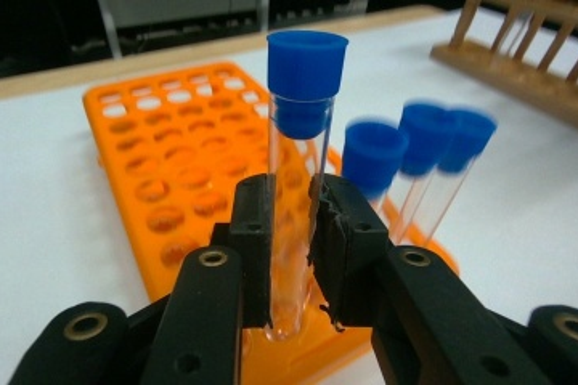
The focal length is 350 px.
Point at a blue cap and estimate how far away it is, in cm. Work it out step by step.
Position in the image: (376, 143)
Opposite edges: (346, 144), (397, 170)
Size in the image = √((397 − 346)² + (170 − 144)²) = 57 px
True size ≈ 1.5 cm
Distance from the camera = focal length × true size ÷ size in the image = 350 × 1.5 ÷ 57 = 9.2 cm
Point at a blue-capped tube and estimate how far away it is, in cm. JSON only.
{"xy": [305, 56], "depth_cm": 5.3}
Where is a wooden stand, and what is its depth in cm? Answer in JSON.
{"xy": [554, 92], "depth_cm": 35.2}
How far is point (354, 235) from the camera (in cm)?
7.2
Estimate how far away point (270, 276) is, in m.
0.080
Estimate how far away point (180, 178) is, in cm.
19.0
